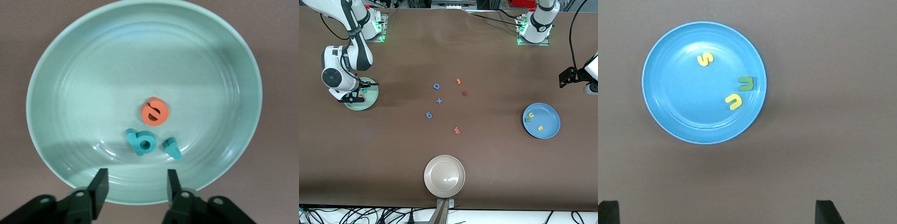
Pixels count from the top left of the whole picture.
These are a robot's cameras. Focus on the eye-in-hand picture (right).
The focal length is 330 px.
The arm's lateral step to align the jaws with the blue plate seen at (x=678, y=103) is 3.6 in left.
Looking down the gripper's axis, the fingertips are behind the blue plate seen at (x=678, y=103) by 15.1 in.
